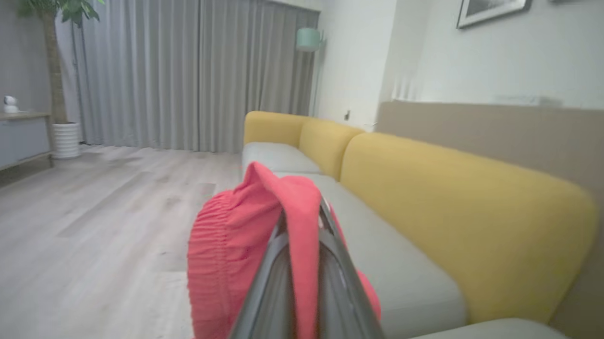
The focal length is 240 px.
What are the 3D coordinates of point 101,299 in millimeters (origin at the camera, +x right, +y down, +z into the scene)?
(-781, 505, 854)

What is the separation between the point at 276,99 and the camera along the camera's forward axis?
3.587m

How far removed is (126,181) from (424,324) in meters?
2.359

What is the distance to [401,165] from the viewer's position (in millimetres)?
1036

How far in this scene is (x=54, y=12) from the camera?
84.08 inches

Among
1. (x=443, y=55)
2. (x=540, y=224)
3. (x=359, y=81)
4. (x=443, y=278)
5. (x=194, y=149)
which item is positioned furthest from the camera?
(x=194, y=149)

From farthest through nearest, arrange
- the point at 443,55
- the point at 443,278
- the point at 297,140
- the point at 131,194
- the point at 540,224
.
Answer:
the point at 297,140 → the point at 131,194 → the point at 443,55 → the point at 443,278 → the point at 540,224

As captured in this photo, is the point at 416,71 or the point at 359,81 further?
the point at 359,81

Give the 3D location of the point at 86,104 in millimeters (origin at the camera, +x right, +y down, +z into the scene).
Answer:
(-2833, -857, 3029)

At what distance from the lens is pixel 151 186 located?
198.8 cm

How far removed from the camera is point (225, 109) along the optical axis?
344.4 centimetres

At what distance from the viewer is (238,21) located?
3178 mm

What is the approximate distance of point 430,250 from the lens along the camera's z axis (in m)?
0.821

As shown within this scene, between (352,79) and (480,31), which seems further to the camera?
(352,79)

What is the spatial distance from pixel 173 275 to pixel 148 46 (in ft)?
10.450

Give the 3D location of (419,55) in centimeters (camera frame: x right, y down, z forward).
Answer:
(88.1, -85.5, 175.5)

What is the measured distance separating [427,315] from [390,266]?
0.491 feet

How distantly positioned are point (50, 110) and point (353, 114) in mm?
3083

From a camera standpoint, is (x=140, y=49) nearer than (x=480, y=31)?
No

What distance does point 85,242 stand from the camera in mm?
1166

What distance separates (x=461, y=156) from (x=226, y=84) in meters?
3.211

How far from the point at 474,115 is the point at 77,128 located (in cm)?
346.5

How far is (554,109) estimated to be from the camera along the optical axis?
739mm
